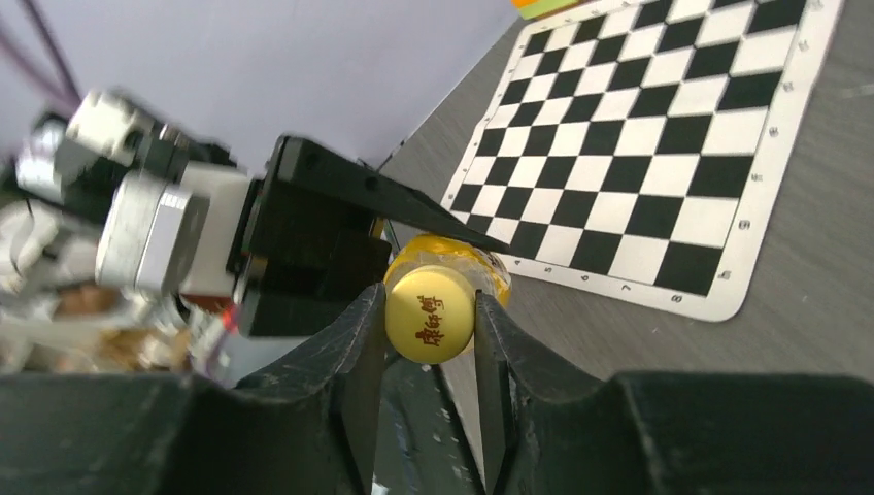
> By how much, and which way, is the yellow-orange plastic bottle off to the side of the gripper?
Probably 0.3 cm to the left.
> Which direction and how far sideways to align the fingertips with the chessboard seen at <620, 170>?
Around 15.9 cm to the right.
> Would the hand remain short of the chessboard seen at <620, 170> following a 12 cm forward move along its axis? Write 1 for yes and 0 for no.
1
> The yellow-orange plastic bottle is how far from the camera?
It's 12.0 cm away.
